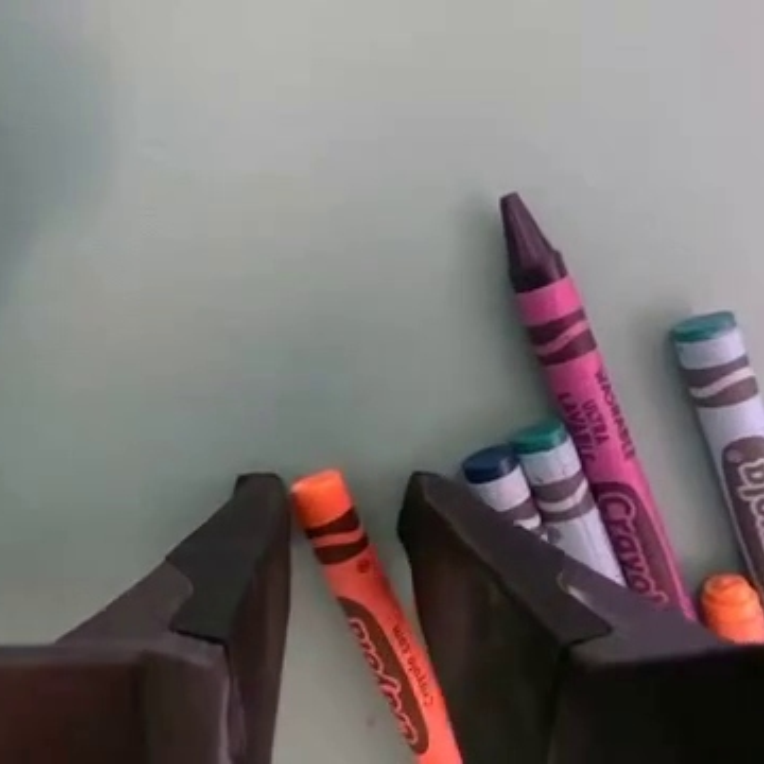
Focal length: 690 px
If the camera pans left, will the magenta crayon at 561,336 drift toward the middle of the frame?
Answer:
no
Tap the magenta crayon at 561,336 on its right side, camera view. Does the magenta crayon at 561,336 end up farther or closer, relative to the orange crayon at 383,629?
Answer:
closer
Rejecting the object shown higher in the frame, which of the magenta crayon at 561,336 or the orange crayon at 383,629 would be chosen?
Answer:
the orange crayon
